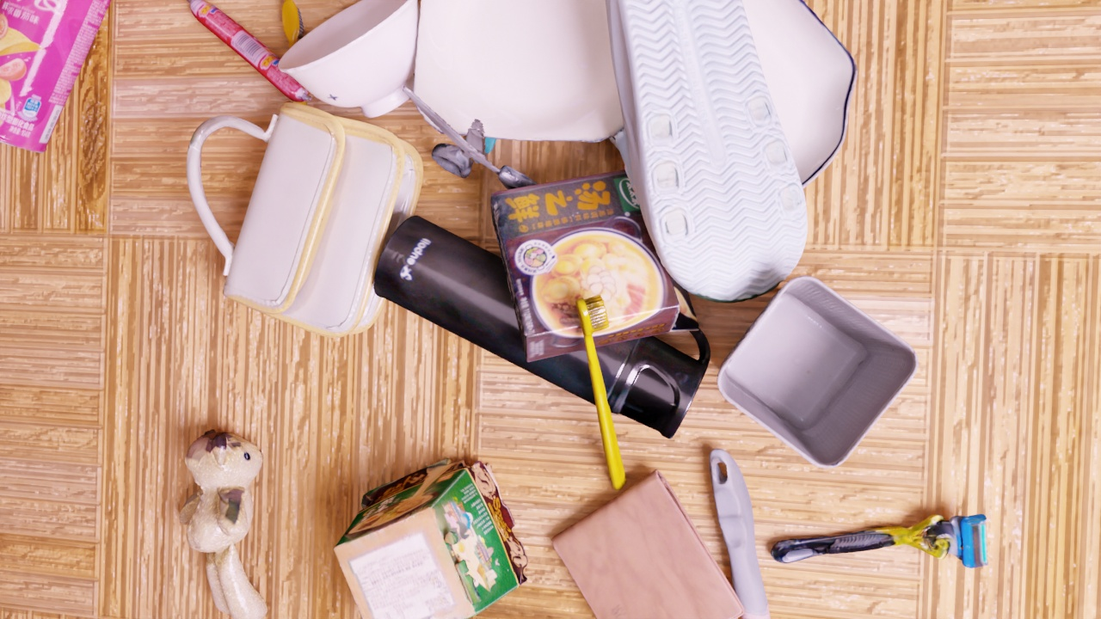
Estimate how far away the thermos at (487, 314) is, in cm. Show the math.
Opposite edges: (385, 242), (699, 386)
True size parallel to the image plane ~ 25.5 cm
Size in pixels = sqrt((699 - 385)**2 + (386 - 242)**2) = 345 px
Focal length ~ 790 px
Distance from the camera = focal length * true size / size in pixels = 790 * 25.5 / 345 = 58.4 cm
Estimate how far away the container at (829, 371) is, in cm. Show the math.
Opposite edges: (752, 324), (880, 417)
True size parallel to the image plane ~ 10.4 cm
Size in pixels = sqrt((880 - 752)**2 + (417 - 324)**2) = 158 px
Distance from the camera = focal length * true size / size in pixels = 790 * 10.4 / 158 = 52.0 cm
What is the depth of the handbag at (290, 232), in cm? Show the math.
Opposite edges: (186, 176), (422, 176)
True size parallel to the image plane ~ 18.1 cm
Size in pixels = 422 - 186 = 236 px
Distance from the camera = focal length * true size / size in pixels = 790 * 18.1 / 236 = 60.6 cm
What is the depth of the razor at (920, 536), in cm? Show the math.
Opposite edges: (777, 542), (986, 542)
True size parallel to the image plane ~ 14.8 cm
Size in pixels = 986 - 777 = 209 px
Distance from the camera = focal length * true size / size in pixels = 790 * 14.8 / 209 = 55.9 cm
